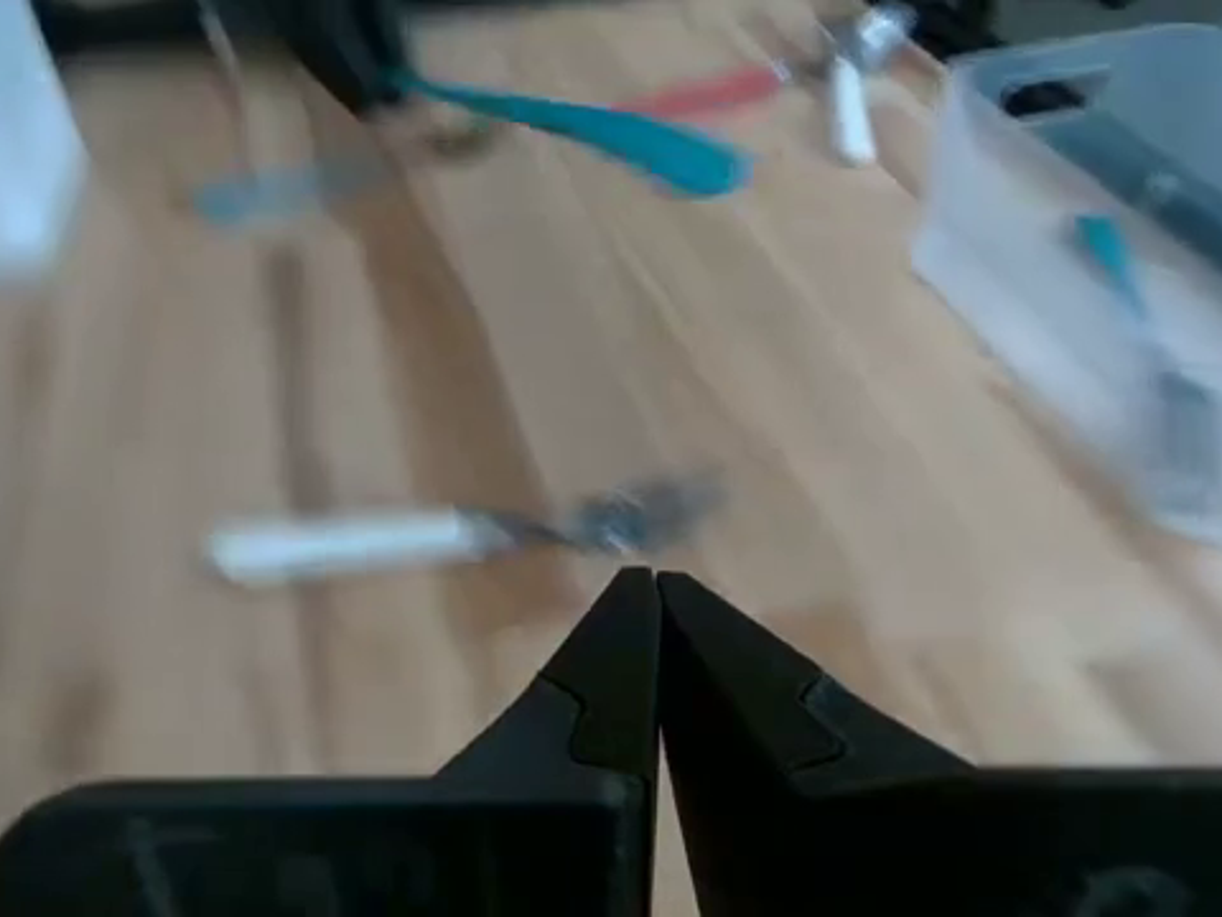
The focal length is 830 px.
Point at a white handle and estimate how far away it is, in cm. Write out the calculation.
Pixel: (273, 551)
Edges: (210, 555), (505, 539)
Apparent size = sqrt((505 - 210)^2 + (555 - 539)^2) = 295 px
Actual size ≈ 9.5 cm
Distance from the camera = focal length * actual size / apparent size = 830 * 9.5 / 295 = 26.7 cm
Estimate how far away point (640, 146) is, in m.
0.440
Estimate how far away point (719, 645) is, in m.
0.081
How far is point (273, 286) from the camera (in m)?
0.367
